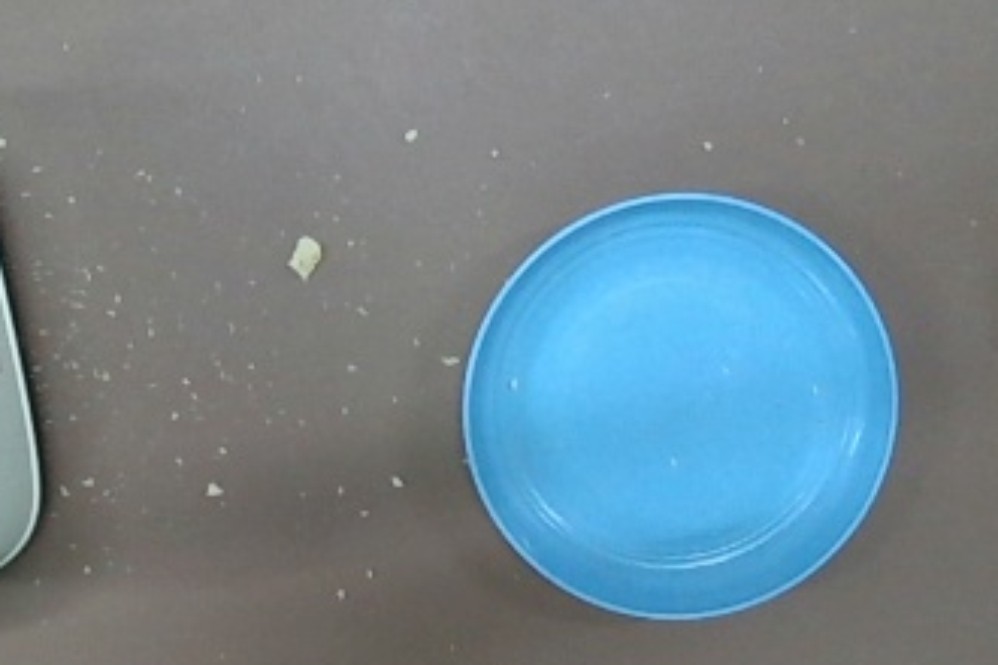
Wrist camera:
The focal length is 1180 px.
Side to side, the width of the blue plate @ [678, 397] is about 197 mm.
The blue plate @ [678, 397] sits 552 mm from the camera.
